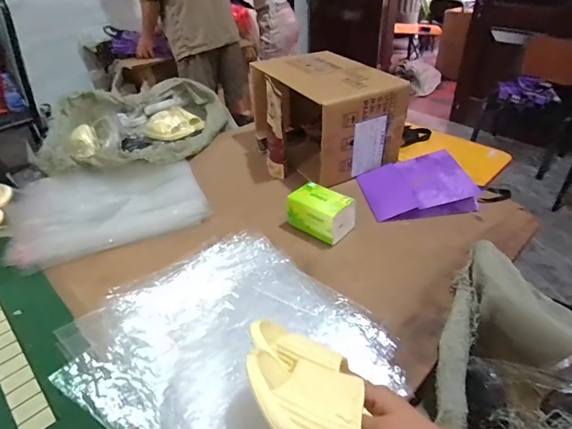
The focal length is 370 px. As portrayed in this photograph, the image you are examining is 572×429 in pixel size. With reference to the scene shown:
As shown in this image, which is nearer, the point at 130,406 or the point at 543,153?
the point at 130,406

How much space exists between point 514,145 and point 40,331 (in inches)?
98.52

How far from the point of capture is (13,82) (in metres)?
1.896

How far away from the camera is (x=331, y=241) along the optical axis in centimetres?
79.6

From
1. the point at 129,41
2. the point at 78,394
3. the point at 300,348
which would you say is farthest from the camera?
the point at 129,41

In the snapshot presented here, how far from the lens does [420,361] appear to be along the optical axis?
59.2 centimetres

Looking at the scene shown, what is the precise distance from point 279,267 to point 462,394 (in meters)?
0.377

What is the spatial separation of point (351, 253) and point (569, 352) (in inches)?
22.19

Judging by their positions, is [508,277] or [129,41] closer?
[508,277]

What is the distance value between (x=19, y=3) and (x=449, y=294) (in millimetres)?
2387

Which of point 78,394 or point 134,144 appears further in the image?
point 134,144

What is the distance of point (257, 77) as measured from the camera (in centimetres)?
104.4

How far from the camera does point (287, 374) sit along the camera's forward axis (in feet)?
1.350

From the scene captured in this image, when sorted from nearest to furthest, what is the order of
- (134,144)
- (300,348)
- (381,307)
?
(300,348) < (381,307) < (134,144)

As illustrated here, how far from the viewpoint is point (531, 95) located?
176.2 cm

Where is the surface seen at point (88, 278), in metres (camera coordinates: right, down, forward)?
(-0.379, 0.124, 0.759)

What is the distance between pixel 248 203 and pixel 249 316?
492mm

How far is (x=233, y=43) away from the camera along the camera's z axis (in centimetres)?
193.1

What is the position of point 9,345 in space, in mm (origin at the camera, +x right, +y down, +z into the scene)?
(-435, 208, 633)

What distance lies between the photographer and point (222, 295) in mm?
671

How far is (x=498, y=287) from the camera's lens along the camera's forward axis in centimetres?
60.7

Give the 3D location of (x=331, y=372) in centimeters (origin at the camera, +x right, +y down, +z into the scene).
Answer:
(5.2, 17.5, 40.9)

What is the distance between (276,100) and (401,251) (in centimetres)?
48.5
